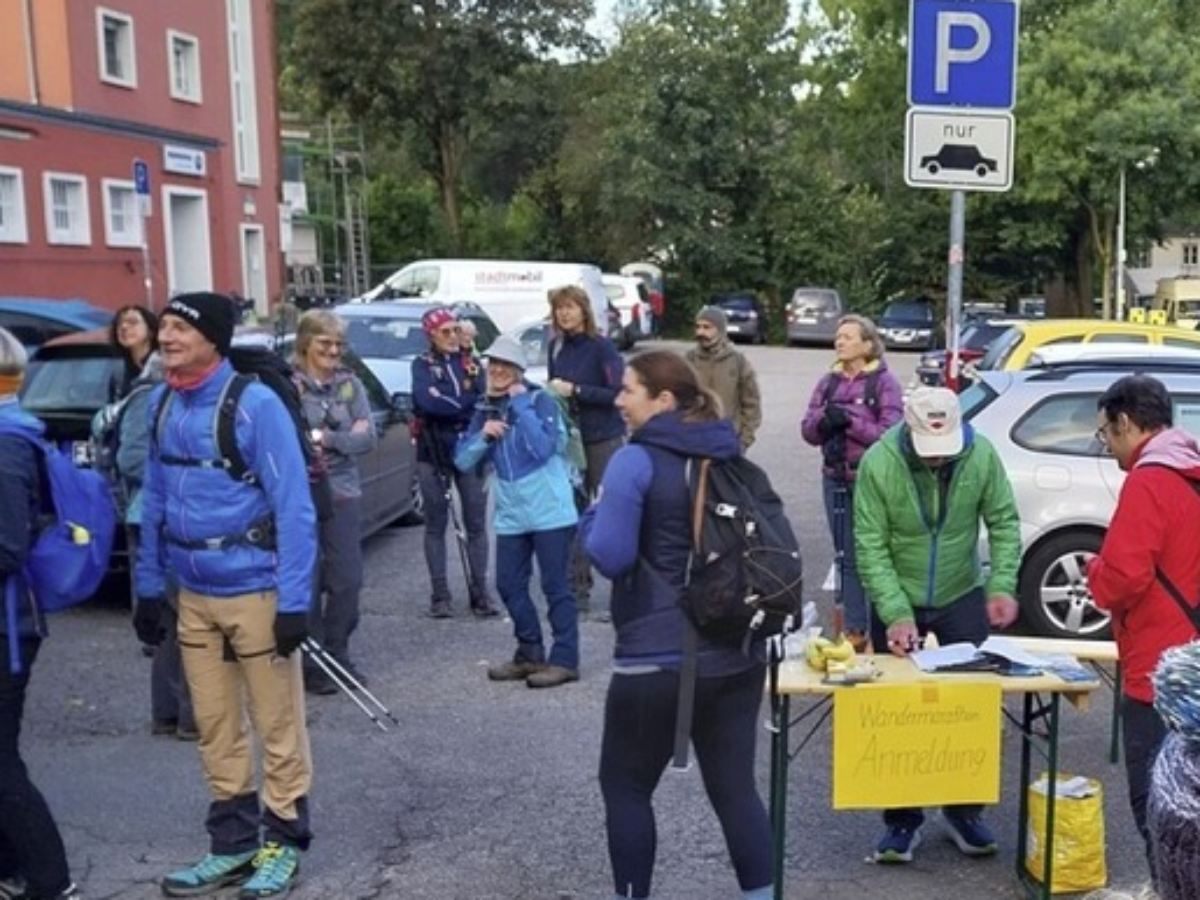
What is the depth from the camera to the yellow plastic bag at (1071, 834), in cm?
495.7
